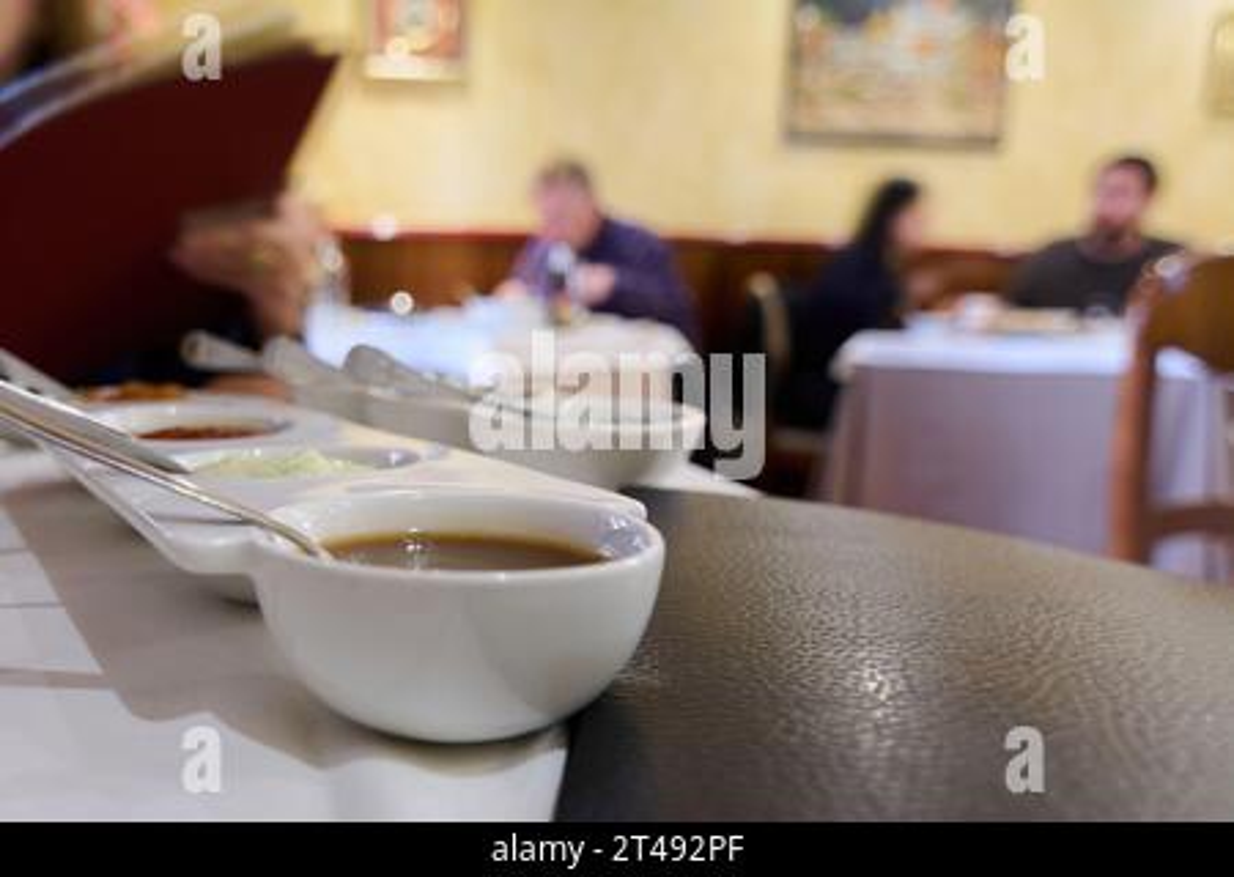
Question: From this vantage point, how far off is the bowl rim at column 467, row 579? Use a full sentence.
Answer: Looking through the camera, the bowl rim at column 467, row 579 is about 47.1 cm away.

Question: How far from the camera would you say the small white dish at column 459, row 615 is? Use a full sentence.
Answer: The distance between the lens and the small white dish at column 459, row 615 is 47.2 cm.

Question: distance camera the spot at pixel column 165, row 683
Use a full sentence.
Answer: From the viewpoint of this photo, the spot at pixel column 165, row 683 is 53.0 cm away.

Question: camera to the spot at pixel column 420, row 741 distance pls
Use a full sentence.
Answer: Measured from the camera, the spot at pixel column 420, row 741 is 49.5 cm away.

